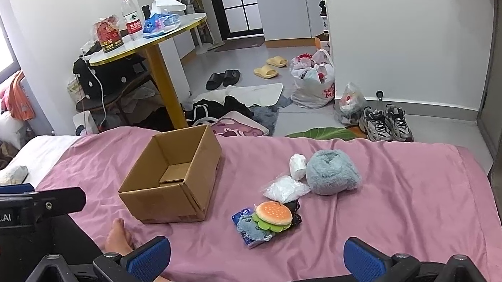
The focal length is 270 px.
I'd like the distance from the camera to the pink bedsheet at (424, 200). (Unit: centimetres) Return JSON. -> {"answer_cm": 37.6}
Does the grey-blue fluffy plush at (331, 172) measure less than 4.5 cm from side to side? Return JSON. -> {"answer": false}
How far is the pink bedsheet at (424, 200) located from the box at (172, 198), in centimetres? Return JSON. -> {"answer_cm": 40.6}
